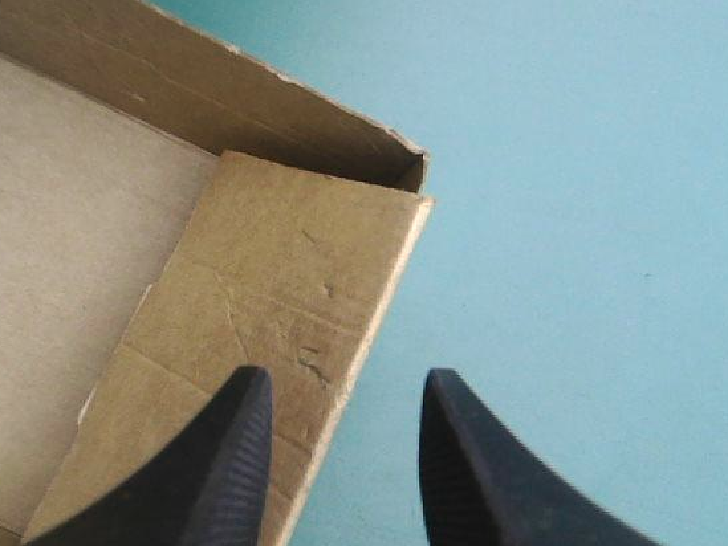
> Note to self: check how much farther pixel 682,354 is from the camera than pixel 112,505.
~24.8 centimetres
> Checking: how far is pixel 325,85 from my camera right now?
~30.2 centimetres
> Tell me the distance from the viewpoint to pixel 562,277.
~31.6 centimetres
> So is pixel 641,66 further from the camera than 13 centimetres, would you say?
Yes
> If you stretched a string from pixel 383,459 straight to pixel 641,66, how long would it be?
~22.7 centimetres
